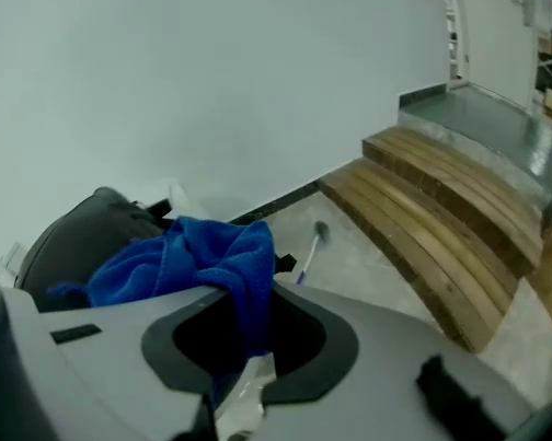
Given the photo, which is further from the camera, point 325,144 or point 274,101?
point 325,144

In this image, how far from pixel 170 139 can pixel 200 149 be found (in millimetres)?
129

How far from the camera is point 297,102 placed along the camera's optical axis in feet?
1.957

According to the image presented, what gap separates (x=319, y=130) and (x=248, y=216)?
23.45 inches

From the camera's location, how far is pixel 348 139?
2.700 ft

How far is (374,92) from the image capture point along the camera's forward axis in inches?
26.71

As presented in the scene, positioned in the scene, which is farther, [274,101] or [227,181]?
[227,181]

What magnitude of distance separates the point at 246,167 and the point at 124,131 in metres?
0.538

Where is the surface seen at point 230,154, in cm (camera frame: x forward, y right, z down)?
(64.9, -19.1, -28.1)

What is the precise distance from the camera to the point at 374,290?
0.636 metres

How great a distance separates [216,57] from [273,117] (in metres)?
0.320

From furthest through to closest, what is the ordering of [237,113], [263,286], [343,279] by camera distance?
[343,279] > [237,113] > [263,286]

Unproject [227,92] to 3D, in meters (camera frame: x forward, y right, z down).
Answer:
(0.475, -0.166, -0.464)

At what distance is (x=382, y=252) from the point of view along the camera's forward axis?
2.308 feet

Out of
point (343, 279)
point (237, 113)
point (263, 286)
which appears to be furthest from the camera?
point (343, 279)

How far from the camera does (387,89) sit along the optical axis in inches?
27.11

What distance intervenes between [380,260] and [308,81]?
830 mm

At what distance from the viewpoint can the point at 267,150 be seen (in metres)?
0.701

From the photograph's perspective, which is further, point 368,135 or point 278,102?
point 368,135

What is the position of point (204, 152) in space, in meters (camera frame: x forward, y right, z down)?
(0.595, -0.290, -0.277)

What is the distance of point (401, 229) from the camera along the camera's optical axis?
64.6 cm

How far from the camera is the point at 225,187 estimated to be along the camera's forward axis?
74.8 cm

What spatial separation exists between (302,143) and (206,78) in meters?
0.508
